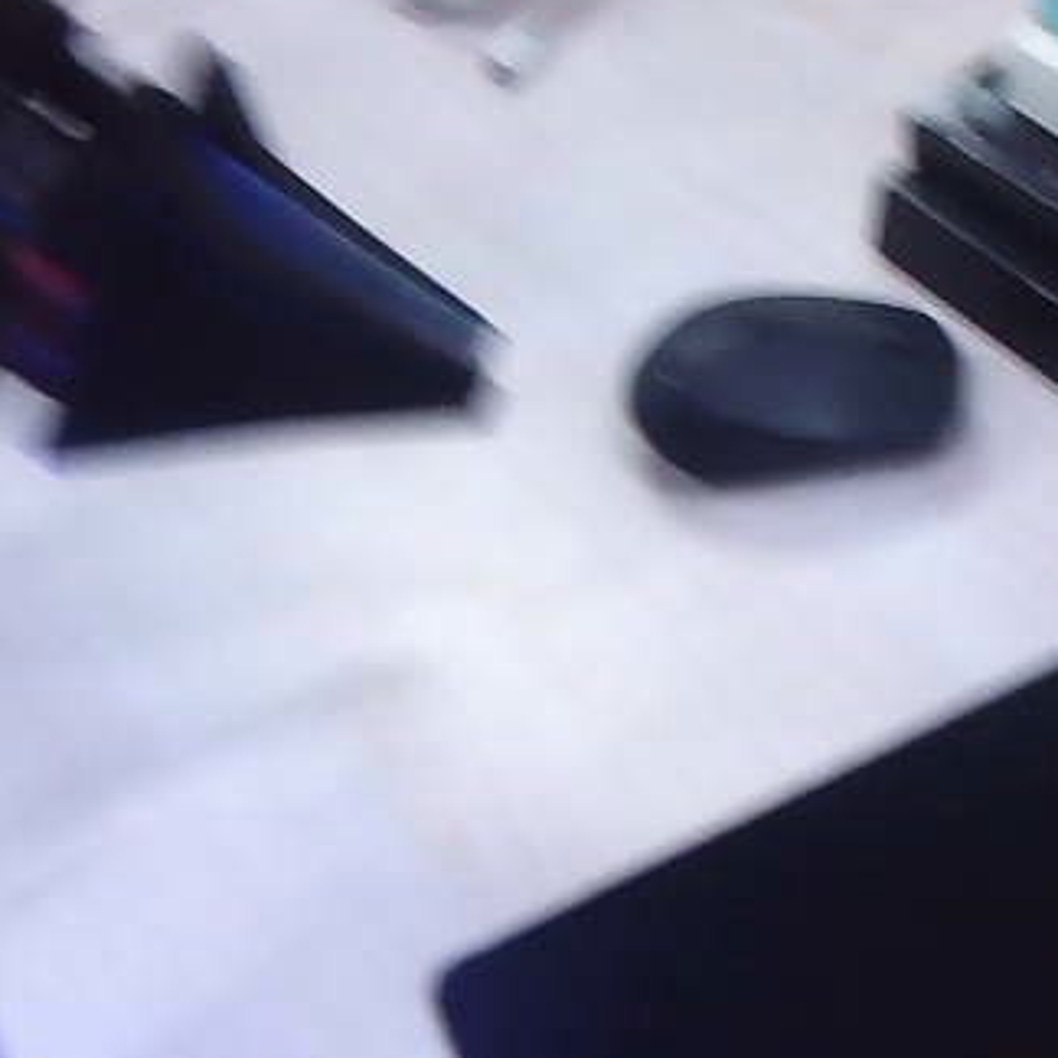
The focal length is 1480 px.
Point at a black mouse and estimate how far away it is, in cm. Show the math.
Location: (762, 386)
Endpoints: (631, 390), (958, 390)
Span in the image = 958 - 631 = 327 px
Real span ≈ 9.2 cm
Distance = focal length * real span / span in the image = 1480 * 9.2 / 327 = 41.6 cm
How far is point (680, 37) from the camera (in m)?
0.580
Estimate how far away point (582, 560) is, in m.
0.410
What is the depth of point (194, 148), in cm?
28.2
